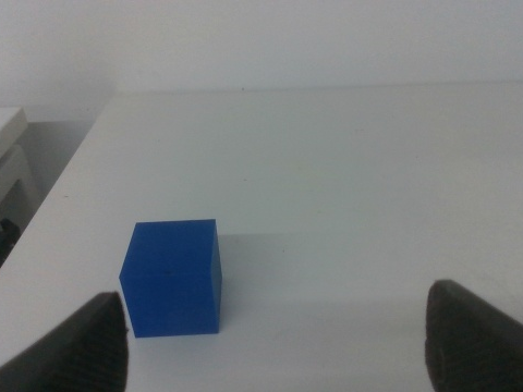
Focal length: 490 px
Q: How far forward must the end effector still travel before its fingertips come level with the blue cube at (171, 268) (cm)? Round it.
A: Close to 14 centimeters.
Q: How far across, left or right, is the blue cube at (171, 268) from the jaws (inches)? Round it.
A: 2 inches left, approximately.
